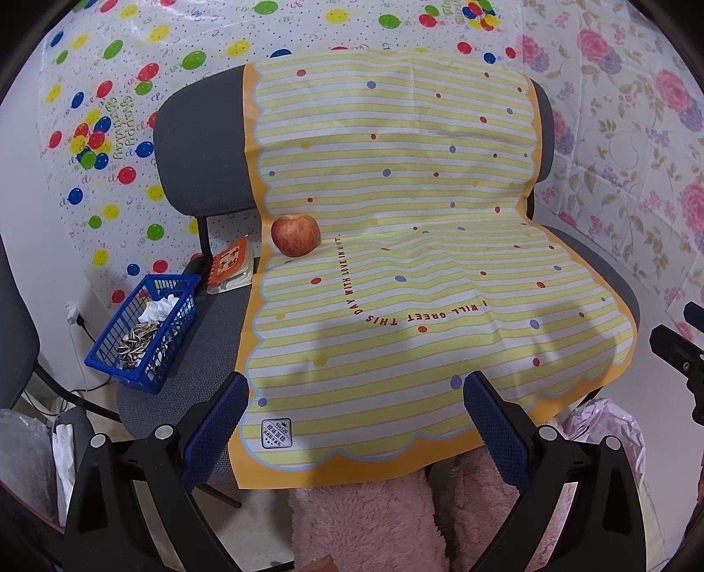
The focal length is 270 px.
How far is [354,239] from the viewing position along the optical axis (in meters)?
0.48

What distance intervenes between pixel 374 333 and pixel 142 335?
0.920 ft

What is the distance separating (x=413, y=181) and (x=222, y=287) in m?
0.37

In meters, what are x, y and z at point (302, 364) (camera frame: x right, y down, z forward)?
(-0.053, 0.067, 0.272)

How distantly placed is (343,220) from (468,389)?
415mm

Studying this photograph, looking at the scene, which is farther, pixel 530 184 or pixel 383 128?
pixel 530 184

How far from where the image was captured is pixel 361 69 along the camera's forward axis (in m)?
0.33

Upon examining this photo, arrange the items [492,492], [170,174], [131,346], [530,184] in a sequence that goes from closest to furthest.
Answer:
[492,492] < [131,346] < [170,174] < [530,184]

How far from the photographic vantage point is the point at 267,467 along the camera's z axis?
0.20 metres

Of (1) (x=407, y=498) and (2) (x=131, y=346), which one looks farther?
(2) (x=131, y=346)

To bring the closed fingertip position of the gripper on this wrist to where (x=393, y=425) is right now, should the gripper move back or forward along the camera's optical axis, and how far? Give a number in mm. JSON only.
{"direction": "forward", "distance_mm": 90}

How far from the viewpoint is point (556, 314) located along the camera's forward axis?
29.1 centimetres

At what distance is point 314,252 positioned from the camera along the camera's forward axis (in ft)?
1.43

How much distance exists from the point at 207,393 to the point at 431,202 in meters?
0.48

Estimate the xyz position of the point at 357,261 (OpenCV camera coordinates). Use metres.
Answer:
(0.005, -0.057, 0.399)

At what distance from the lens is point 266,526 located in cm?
58.3

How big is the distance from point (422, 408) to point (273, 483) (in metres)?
0.15

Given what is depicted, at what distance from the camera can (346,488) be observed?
0.20 metres

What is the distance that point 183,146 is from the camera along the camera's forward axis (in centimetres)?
34.9

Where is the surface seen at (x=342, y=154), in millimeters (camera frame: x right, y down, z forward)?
(-20, -235, 394)

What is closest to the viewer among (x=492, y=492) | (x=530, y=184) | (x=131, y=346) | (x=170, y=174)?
(x=492, y=492)

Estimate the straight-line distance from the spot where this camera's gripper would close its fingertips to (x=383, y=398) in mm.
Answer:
121

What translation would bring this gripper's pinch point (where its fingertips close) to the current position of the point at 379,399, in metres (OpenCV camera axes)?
(0.023, 0.055, 0.104)

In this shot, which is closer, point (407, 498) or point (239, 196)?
point (407, 498)

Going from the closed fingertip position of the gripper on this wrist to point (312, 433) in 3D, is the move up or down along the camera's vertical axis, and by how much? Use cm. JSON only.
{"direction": "down", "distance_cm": 8.3}

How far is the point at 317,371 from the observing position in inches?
10.39

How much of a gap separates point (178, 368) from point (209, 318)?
8.9 centimetres
